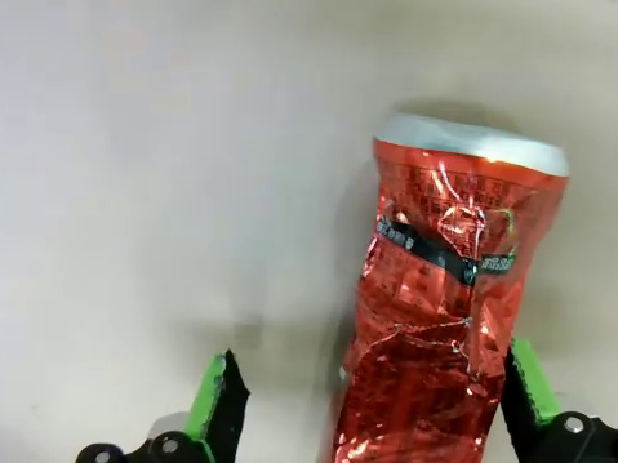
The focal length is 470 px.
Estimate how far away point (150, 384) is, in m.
0.163
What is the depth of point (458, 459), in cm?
11.3
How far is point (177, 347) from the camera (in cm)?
15.8
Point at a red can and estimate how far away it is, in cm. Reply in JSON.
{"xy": [453, 315], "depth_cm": 10.5}
